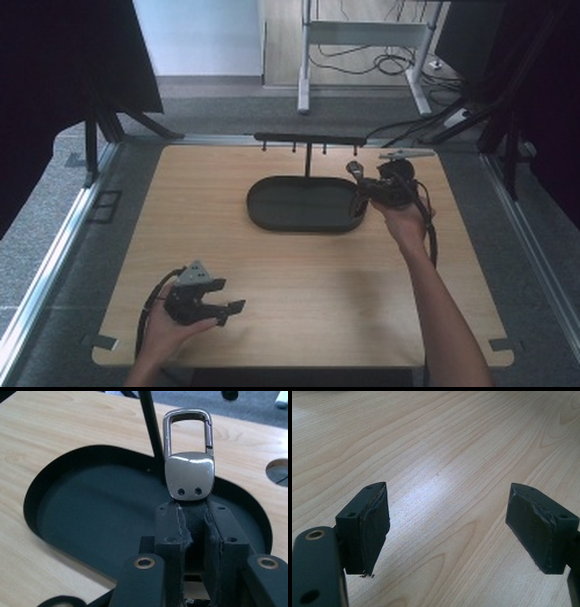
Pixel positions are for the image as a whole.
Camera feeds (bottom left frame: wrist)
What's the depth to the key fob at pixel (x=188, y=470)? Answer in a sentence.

The key fob at pixel (x=188, y=470) sits 114 mm from the camera.

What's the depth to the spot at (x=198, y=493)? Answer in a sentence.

The spot at (x=198, y=493) sits 118 mm from the camera.

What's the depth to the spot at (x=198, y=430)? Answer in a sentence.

The spot at (x=198, y=430) sits 388 mm from the camera.

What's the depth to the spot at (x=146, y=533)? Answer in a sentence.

The spot at (x=146, y=533) sits 294 mm from the camera.

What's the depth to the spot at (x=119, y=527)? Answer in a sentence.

The spot at (x=119, y=527) sits 307 mm from the camera.

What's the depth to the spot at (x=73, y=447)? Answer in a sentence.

The spot at (x=73, y=447) sits 417 mm from the camera.

